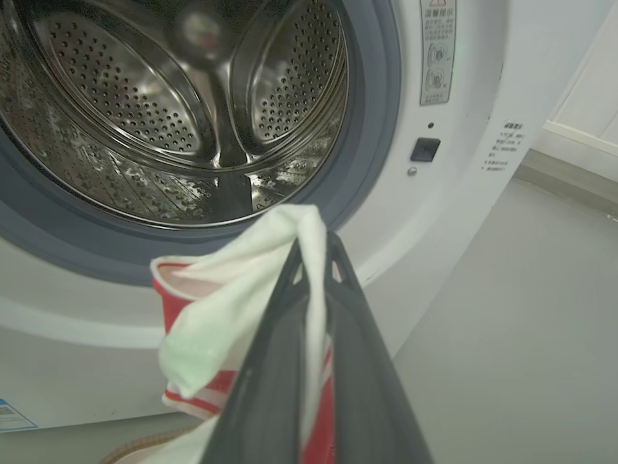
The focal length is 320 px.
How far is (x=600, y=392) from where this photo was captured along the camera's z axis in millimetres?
619

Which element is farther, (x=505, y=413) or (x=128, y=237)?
(x=505, y=413)

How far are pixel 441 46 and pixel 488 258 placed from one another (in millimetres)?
847

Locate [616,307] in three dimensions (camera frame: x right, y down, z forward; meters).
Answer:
(0.853, 0.210, 0.817)

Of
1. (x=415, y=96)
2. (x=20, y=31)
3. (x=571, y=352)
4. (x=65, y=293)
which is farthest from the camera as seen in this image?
(x=571, y=352)

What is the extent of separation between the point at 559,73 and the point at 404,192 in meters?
0.15

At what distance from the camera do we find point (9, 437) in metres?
0.46

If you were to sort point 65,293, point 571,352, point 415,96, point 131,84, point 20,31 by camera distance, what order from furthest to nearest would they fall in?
point 571,352 > point 131,84 > point 20,31 > point 65,293 > point 415,96

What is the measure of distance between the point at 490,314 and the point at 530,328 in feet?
0.32

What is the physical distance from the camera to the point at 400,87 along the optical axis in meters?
0.24

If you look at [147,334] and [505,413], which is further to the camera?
[505,413]

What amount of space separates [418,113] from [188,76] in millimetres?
450

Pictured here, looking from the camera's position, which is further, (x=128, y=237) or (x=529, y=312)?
(x=529, y=312)

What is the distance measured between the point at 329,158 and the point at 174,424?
466 millimetres

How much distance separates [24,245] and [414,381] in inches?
24.34

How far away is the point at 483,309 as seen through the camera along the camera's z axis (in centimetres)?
76.3

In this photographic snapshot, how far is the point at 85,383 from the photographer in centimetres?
38.5

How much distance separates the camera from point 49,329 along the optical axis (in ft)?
1.04

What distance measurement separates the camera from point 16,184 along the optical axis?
0.863ft

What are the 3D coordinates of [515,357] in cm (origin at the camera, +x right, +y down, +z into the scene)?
(44.9, 27.4, 66.7)

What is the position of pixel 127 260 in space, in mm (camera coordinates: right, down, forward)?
(-171, 26, 305)

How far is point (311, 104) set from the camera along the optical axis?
0.62 m

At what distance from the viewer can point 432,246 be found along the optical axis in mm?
339
